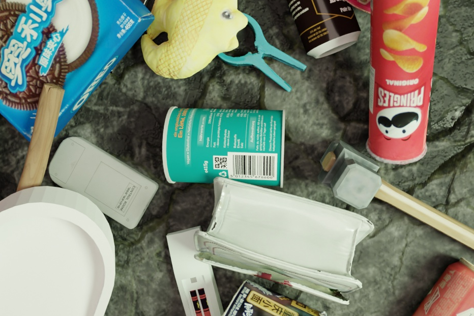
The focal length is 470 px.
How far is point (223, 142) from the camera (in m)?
0.55
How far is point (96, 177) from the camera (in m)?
0.65
